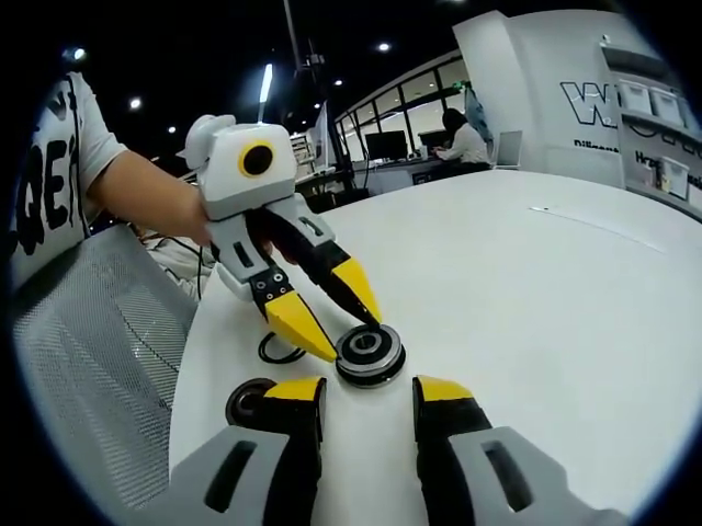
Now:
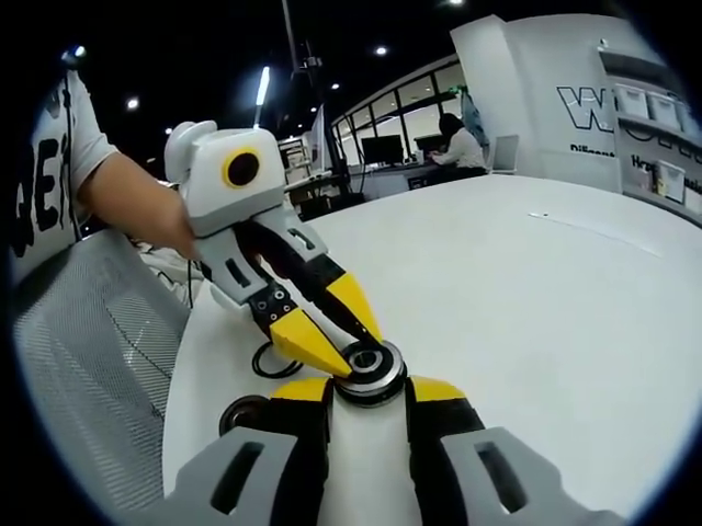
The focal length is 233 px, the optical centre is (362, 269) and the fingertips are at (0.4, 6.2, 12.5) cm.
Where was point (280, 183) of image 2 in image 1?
[292, 174]
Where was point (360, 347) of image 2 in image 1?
[362, 331]
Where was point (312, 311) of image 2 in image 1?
[314, 294]
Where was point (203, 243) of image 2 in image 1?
[216, 226]
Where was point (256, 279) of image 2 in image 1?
[259, 262]
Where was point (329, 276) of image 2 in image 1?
[335, 260]
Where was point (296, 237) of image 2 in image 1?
[306, 224]
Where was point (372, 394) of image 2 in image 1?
[371, 374]
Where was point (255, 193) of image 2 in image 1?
[268, 183]
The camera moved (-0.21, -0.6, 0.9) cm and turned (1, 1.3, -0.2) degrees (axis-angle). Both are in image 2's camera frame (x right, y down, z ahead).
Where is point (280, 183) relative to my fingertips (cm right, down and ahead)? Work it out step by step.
Match in image 1: (292, 174)
Lens distortion: small
Without the rotation = (292, 174) rotated by (-1, -1.3, 0.2) degrees = (287, 178)
Shift in x = 287 − 280 = 7 px, too small to triangulate
Depth ≈ 15.7 cm
Right of the camera ≈ -6.1 cm
Down from the camera ≈ -6.4 cm
From the fingertips = (right, down, depth) − fingertips = (-6.1, -6.4, 15.7) − (0.4, 6.2, 12.5) = (-6.5, -12.6, 3.2) cm
If I closed now, would that point be between the fingertips? no
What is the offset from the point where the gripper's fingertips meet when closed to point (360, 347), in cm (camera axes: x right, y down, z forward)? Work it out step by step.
Match in image 1: (362, 331)
Lens distortion: too large to triangulate
Depth ≈ 13.9 cm
Right of the camera ≈ -0.2 cm
Down from the camera ≈ 4.9 cm
From the fingertips = (right, down, depth) − fingertips = (-0.2, 4.9, 13.9) − (0.4, 6.2, 12.5) = (-0.6, -1.3, 1.4) cm
If I closed now, would that point be between the fingertips? maybe
